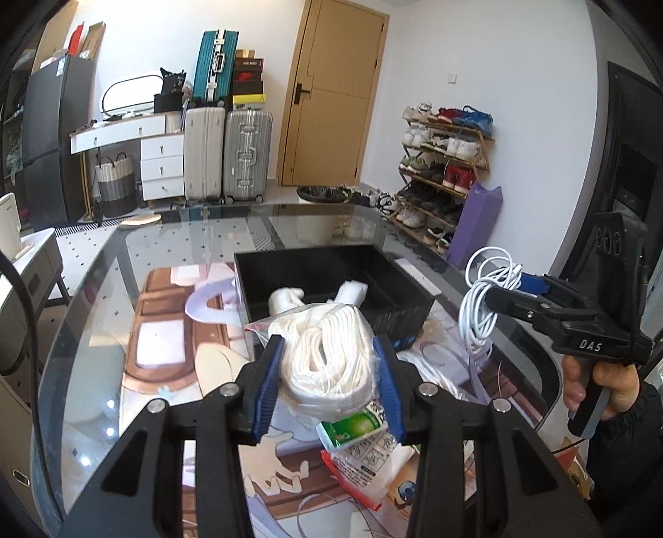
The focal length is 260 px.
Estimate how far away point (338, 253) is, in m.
0.304
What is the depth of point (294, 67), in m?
1.858
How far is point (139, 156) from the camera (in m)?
1.432
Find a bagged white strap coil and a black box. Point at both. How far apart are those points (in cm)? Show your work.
Bagged white strap coil: pixel (327, 368), depth ≈ 10.6 cm
Black box: pixel (367, 266), depth ≈ 33.1 cm
Difference in the image plane ≈ 7.3 cm
Depth difference = 33.1 - 10.6 = 22.5 cm
Straight-line distance = √(difference in the image plane² + depth difference²) = √(7.3² + 22.5²) = 23.7 cm
